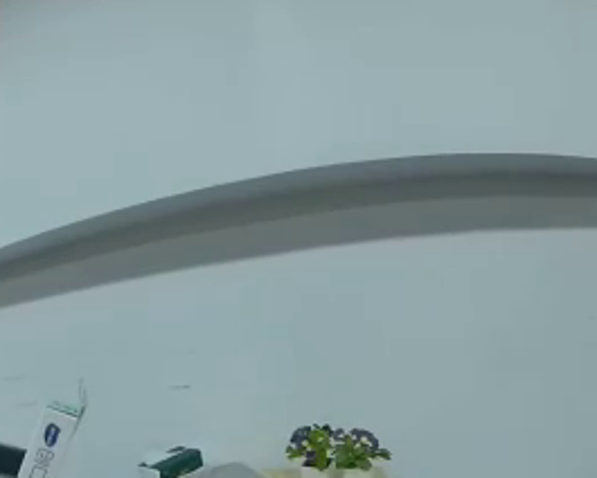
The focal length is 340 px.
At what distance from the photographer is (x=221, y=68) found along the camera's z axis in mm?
889

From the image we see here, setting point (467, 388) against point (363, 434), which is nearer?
point (363, 434)

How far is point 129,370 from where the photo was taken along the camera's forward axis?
2.786 feet

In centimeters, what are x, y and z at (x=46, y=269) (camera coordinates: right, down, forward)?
(-80.6, 5.0, 92.7)

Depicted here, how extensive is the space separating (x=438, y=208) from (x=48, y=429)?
990 millimetres

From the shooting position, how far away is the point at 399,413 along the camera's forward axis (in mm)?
826

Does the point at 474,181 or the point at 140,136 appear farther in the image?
the point at 474,181

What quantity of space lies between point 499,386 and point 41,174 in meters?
1.407

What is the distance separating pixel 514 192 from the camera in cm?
97.4

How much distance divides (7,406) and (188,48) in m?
1.298

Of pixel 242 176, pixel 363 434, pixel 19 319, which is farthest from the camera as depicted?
pixel 19 319

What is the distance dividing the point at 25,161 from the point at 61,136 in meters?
0.140

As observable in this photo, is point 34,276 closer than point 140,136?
No

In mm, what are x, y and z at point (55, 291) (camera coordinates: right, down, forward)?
(-766, 125, 908)

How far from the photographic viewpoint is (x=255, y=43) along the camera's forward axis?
0.908 m

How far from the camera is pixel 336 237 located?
936 millimetres

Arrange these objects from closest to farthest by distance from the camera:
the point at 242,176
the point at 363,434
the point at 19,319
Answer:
the point at 363,434 → the point at 242,176 → the point at 19,319

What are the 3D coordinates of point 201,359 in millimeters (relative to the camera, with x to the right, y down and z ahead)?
(-260, 321, 858)

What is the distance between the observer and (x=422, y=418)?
2.701 feet

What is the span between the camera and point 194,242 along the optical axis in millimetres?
935

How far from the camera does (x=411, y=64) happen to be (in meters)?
0.895

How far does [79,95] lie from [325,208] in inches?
30.39

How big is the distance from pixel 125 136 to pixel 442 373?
103.9 centimetres
